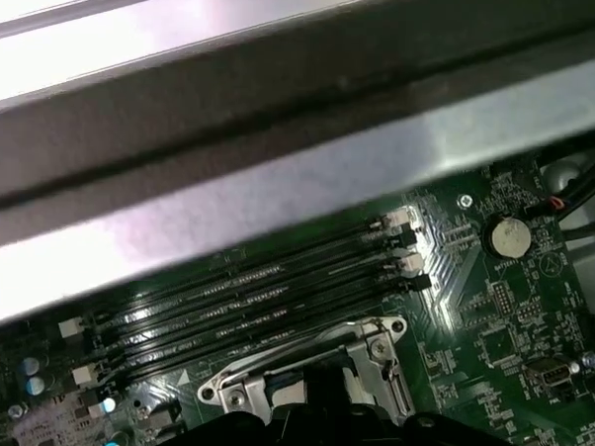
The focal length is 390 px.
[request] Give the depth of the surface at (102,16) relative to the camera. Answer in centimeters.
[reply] 20.9 cm
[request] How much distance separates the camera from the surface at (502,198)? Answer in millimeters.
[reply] 194 mm
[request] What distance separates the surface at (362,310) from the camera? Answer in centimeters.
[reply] 18.5 cm
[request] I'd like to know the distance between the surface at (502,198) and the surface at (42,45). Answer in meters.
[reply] 0.249 m
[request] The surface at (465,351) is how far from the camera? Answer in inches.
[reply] 7.4 in
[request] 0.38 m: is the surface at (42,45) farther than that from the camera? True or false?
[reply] False
